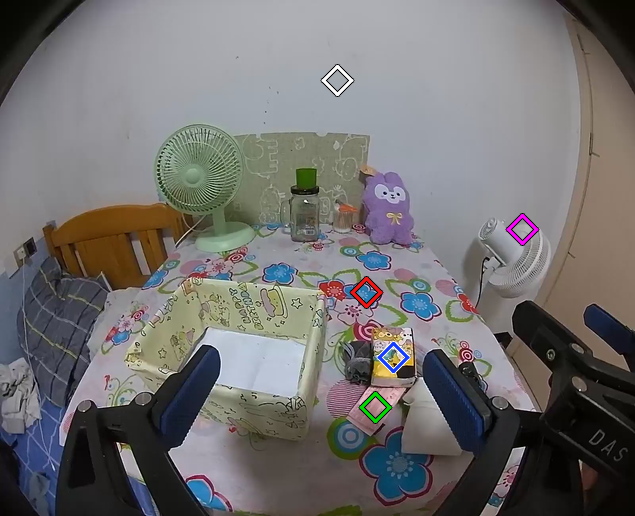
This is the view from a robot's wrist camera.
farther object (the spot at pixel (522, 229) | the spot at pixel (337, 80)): The spot at pixel (522, 229)
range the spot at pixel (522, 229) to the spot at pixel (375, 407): 83.3 cm
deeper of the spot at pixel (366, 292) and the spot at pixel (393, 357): The spot at pixel (366, 292)
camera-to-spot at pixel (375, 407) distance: 24.5 cm
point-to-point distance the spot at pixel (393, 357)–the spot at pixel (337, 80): 69.2 cm
